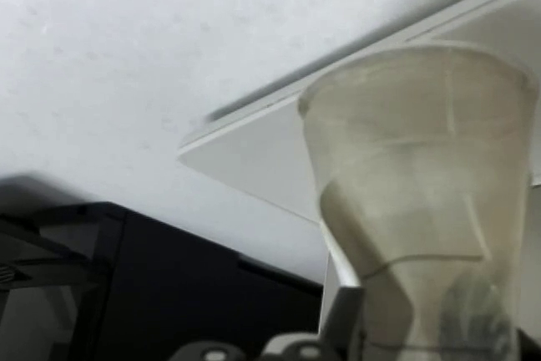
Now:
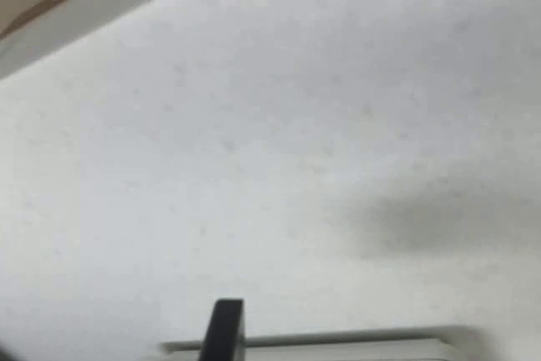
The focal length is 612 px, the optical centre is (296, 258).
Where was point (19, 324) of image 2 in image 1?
[55, 144]
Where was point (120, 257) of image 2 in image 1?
out of view
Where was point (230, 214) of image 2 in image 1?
out of view
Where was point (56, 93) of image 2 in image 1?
out of view
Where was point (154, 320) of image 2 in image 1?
[185, 81]
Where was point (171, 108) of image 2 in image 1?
out of view
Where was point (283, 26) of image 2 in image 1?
out of view
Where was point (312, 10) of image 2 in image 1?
out of view
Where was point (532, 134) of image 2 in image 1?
out of view
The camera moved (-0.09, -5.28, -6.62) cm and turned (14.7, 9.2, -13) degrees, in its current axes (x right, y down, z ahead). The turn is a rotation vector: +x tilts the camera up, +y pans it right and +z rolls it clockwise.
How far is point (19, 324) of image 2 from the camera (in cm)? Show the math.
In image 1: (55, 144)
Lens distortion: small
With the camera's turn undone = (55, 144) rotated by (-14.7, -9.2, 13) degrees = (-42, 233)
Disparity in y = 233 - 324 = -91 px
Pixels from centre = 233 - 258 = -25 px
Depth = (focal length · move down - pixels from centre · move ahead) / disparity = (612 · (-5.28) - (-25) · (-6.62)) / (-91) = (-3231.36 - 165.5) / (-91) = -3396.86 / (-91) = 37.3 cm
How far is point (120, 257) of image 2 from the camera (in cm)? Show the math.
In image 1: out of view, so can't triangulate
Depth by eye ≈ 27.2 cm
